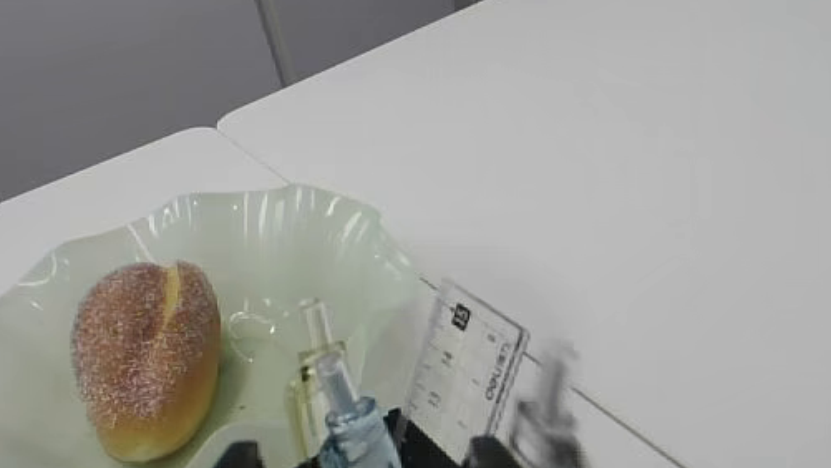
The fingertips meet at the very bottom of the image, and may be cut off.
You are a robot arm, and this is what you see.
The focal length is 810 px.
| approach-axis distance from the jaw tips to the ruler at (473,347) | 2 inches |
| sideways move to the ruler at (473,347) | right: 1 inch |
